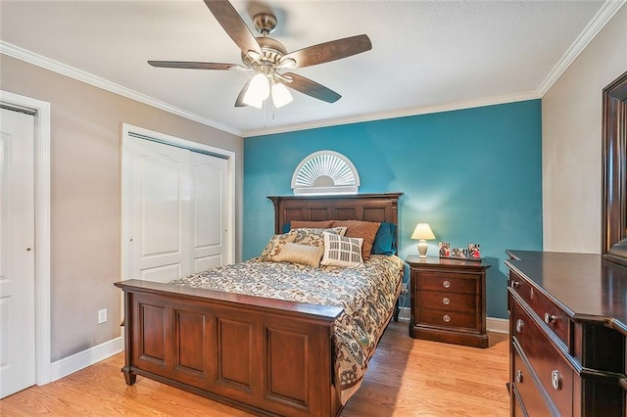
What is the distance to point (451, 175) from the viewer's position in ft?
10.7

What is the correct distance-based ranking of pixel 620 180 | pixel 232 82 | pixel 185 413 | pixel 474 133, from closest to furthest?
1. pixel 620 180
2. pixel 185 413
3. pixel 232 82
4. pixel 474 133

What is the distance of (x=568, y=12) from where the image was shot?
5.62 feet

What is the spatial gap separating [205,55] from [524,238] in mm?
3371

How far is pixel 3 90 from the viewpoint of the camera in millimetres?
2047

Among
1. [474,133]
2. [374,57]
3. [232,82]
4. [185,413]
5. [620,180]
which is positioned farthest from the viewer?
[474,133]

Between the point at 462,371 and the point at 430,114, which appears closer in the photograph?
the point at 462,371

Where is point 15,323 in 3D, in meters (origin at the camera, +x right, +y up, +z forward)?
(-2.15, -0.83, 2.13)

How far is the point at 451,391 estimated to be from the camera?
2.07 m

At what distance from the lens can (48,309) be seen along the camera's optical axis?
224 cm

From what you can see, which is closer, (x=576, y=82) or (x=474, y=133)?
(x=576, y=82)

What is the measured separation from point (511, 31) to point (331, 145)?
223 centimetres

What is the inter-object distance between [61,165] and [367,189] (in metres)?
2.97

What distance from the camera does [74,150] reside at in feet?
7.98

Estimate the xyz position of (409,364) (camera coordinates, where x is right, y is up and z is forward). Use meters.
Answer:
(0.79, -1.29, 2.44)

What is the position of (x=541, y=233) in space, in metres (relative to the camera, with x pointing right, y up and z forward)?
(2.25, -0.25, 2.93)

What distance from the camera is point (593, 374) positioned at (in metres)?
0.76

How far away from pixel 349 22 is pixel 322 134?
210 cm

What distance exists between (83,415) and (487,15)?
3467mm

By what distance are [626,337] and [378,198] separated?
2.81 metres

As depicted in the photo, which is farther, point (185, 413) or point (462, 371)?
point (462, 371)

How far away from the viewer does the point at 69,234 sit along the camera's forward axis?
2.38m

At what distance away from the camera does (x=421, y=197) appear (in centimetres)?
337
